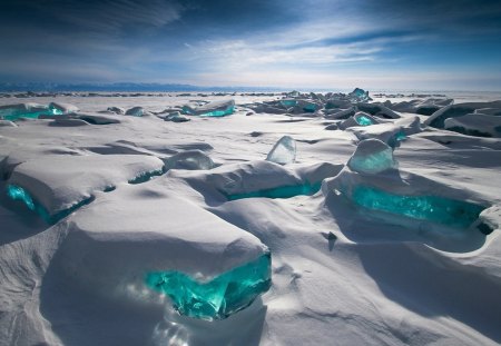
Say the depth of the snow-covered ice block near (164, 254). Report lengths in feet. Number only.
Answer:
5
need distance the green ice shard near (419, 206) to the surface at (342, 251)
Report lengths in feet. Number only.
Answer:
3
Does the surface at (418, 296) appear deeper in the image than the green ice shard near (419, 206)? Write 1 for yes and 0 for no.
Answer:
0
